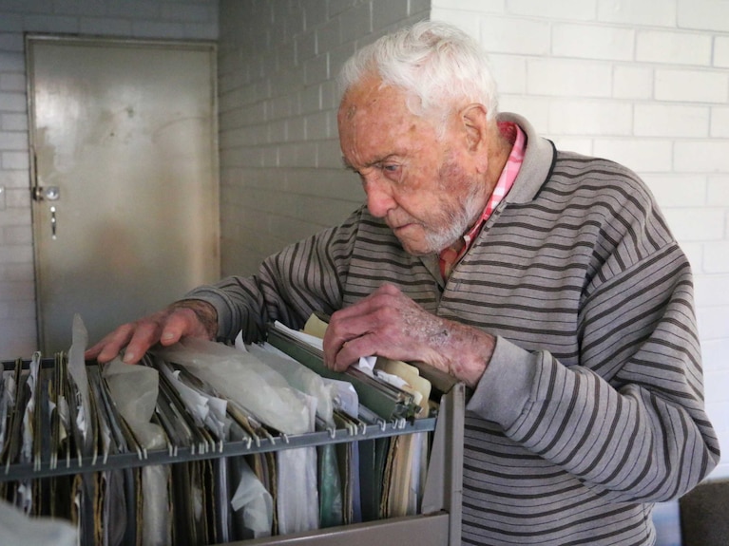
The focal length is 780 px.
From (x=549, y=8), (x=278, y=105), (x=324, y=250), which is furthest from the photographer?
(x=278, y=105)

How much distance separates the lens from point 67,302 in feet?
14.0

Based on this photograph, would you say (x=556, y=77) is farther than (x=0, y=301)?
No

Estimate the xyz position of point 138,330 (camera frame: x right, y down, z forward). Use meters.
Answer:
(-0.35, 0.09, 1.21)

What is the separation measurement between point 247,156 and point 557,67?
1896 mm

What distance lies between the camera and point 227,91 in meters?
4.09

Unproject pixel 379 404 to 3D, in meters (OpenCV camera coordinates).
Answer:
(0.02, 0.14, 0.86)

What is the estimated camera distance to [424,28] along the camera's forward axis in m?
1.33

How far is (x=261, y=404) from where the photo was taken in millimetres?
854

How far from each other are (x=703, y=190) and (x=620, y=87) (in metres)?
0.43

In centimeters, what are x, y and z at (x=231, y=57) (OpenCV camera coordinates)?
(-68, -110, 398)

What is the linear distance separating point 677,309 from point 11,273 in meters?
3.85

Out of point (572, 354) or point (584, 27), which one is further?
point (584, 27)

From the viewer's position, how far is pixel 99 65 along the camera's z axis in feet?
13.7

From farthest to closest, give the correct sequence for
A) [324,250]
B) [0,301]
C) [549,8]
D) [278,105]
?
[0,301] → [278,105] → [549,8] → [324,250]

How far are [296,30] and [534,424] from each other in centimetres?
224

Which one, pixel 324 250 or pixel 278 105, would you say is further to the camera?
pixel 278 105

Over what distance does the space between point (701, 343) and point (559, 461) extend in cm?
154

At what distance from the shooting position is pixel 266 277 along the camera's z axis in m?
1.71

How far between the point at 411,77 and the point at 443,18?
79cm

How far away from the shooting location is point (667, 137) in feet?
7.57

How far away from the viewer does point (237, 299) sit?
5.18ft

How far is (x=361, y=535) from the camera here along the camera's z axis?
82 centimetres
